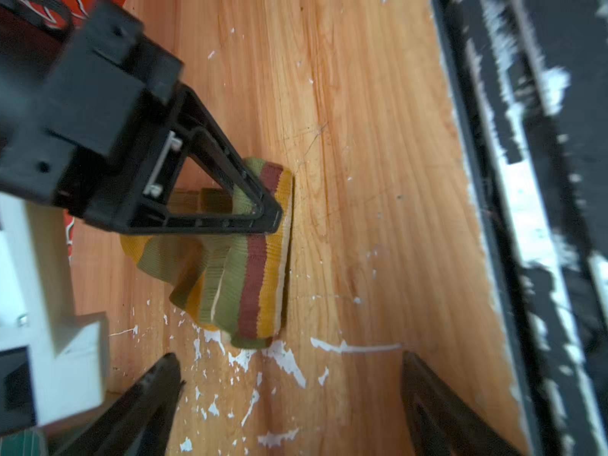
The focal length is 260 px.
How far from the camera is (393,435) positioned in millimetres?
120

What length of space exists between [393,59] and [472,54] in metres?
0.03

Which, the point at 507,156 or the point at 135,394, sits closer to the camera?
the point at 135,394

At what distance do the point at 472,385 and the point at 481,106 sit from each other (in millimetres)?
105

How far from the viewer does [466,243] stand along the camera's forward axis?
10.9 cm

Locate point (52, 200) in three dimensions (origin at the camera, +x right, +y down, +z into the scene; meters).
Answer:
(-0.074, -0.007, 0.070)

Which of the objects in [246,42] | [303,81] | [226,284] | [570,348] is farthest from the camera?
[246,42]

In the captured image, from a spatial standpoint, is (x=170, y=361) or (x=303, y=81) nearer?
(x=170, y=361)

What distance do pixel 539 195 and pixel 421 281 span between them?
0.169 feet

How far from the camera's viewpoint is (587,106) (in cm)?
9.5

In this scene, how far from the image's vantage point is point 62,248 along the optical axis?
10.2 centimetres

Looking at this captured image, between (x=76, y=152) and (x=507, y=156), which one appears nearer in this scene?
(x=76, y=152)

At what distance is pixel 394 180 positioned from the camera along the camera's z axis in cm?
12.8

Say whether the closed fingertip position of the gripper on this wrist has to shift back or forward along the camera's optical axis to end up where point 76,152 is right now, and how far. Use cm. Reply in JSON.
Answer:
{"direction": "back", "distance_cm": 2.3}

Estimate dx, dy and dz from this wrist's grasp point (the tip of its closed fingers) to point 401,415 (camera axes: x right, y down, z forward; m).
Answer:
(0.050, 0.029, 0.023)

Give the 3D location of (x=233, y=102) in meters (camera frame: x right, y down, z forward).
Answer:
(-0.061, -0.101, 0.212)

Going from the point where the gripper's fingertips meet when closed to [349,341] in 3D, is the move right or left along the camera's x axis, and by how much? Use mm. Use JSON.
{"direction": "right", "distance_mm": 31}

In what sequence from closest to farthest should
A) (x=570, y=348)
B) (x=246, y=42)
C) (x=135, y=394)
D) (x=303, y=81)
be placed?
1. (x=135, y=394)
2. (x=570, y=348)
3. (x=303, y=81)
4. (x=246, y=42)

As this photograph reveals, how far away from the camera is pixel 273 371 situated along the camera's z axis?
0.16 meters

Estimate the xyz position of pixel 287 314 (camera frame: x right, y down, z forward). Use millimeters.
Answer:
(-11, 50, 161)

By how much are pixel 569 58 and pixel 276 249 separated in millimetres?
144

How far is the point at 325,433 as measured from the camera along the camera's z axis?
5.48 inches

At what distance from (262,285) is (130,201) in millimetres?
77

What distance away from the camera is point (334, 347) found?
0.14 m

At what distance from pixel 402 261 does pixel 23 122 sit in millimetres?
142

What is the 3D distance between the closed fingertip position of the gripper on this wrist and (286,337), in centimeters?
6.6

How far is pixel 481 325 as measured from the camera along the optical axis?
104 mm
